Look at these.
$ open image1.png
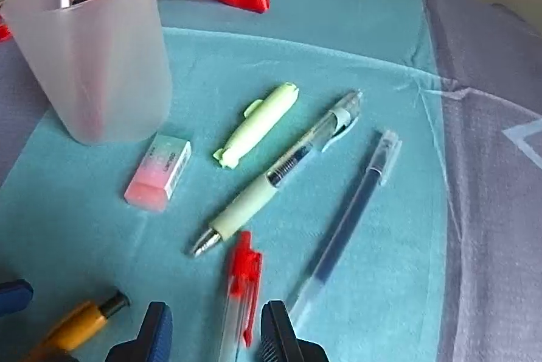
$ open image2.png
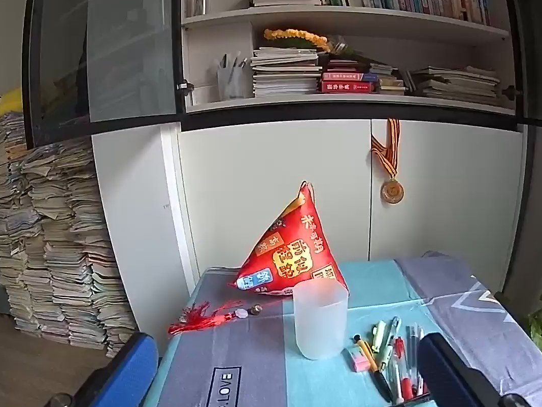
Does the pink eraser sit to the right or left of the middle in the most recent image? right
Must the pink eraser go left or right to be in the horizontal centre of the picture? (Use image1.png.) right
